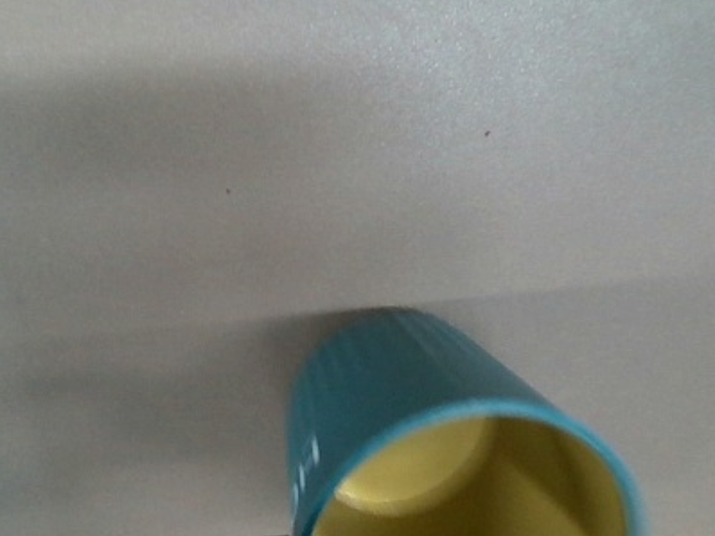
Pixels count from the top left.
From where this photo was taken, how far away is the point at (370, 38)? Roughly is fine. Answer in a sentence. From where the picture was taken, the point at (370, 38) is about 21 cm away.
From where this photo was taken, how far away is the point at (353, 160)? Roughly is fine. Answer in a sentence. From where the picture was taken, the point at (353, 160) is about 22 cm away.
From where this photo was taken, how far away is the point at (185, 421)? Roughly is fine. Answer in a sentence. From where the picture was taken, the point at (185, 421) is about 24 cm away.
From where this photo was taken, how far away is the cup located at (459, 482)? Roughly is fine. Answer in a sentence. From where the picture was taken, the cup located at (459, 482) is about 24 cm away.
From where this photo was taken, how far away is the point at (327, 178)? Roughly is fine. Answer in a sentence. From where the picture was taken, the point at (327, 178) is about 22 cm away.
